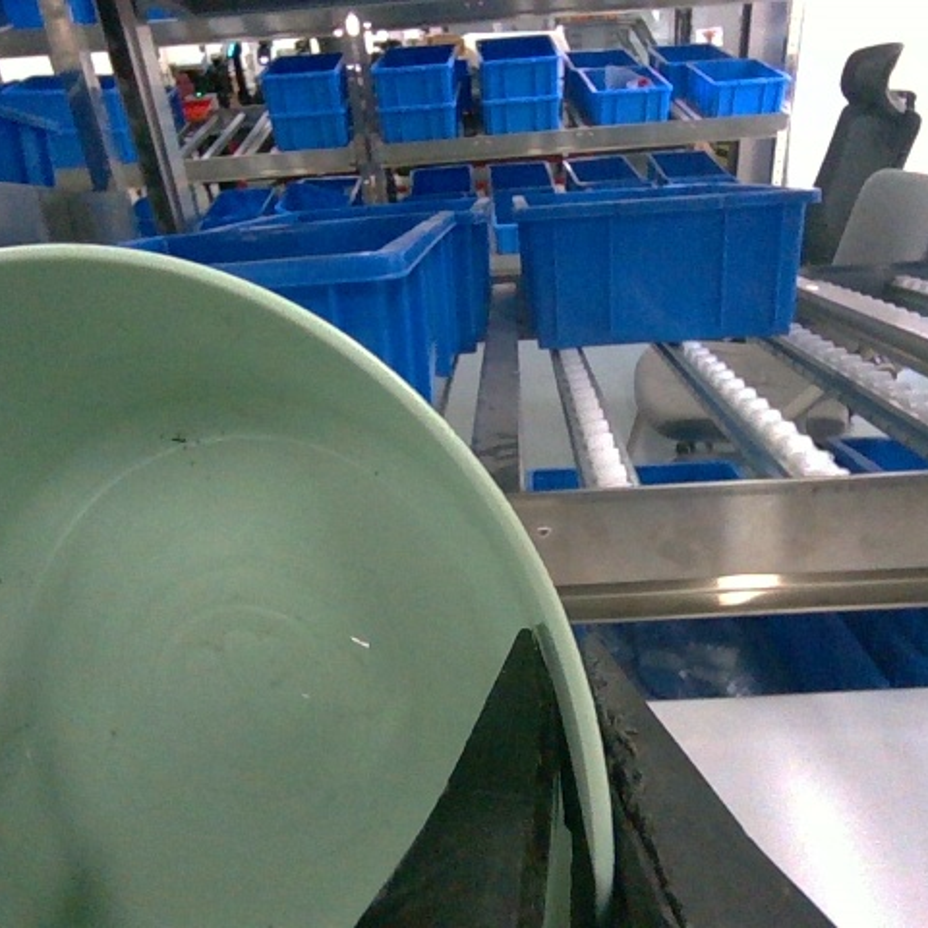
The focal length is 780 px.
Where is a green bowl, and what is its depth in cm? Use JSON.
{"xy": [198, 594], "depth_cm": 12.1}
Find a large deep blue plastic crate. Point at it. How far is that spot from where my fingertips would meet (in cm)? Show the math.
Where the fingertips would meet: pixel (556, 655), depth ≈ 10.1 cm
Large deep blue plastic crate: pixel (662, 261), depth ≈ 92.8 cm
Ahead = object depth − fingertip depth = 92.8 − 10.1 = 82.7 cm
Right of the fingertips ≈ 20.0 cm
Down from the fingertips ≈ -28.6 cm
Total distance = √(ahead² + right² + down²) = √(82.7² + 20.0² + (-28.6)²) = 89.8 cm
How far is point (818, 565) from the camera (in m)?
0.524
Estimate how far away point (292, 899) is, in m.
0.114
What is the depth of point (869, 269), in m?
1.341
